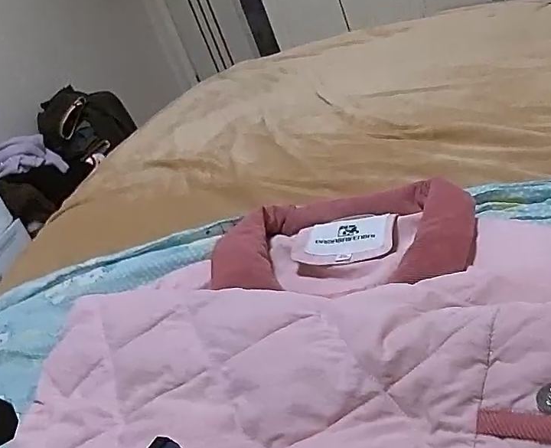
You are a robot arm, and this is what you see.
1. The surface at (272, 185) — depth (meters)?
0.612
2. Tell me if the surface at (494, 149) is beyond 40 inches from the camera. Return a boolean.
False
